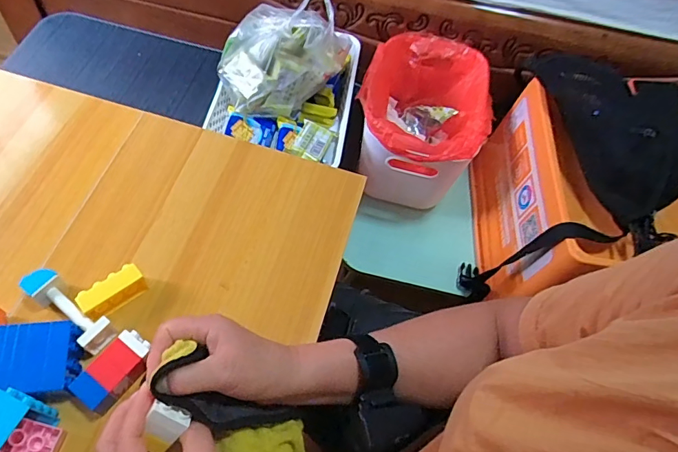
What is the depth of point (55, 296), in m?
0.434
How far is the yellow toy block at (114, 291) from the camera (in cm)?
45.1
